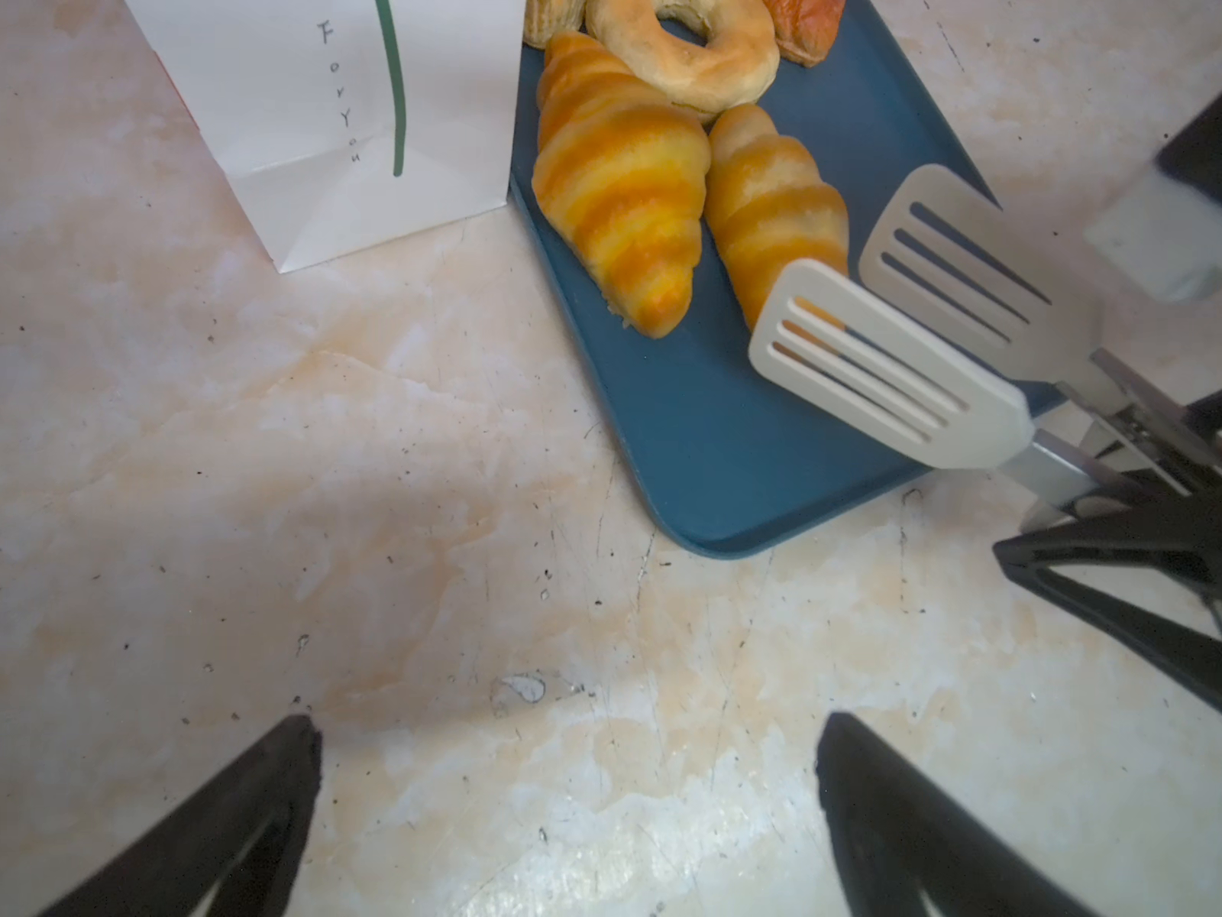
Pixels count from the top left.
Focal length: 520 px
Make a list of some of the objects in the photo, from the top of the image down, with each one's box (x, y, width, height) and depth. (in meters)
1. blue tray: [512, 0, 476, 558]; 0.237 m
2. white paper bag: [127, 0, 396, 272]; 0.178 m
3. croissant: [532, 31, 178, 307]; 0.214 m
4. croissant: [705, 105, 143, 225]; 0.235 m

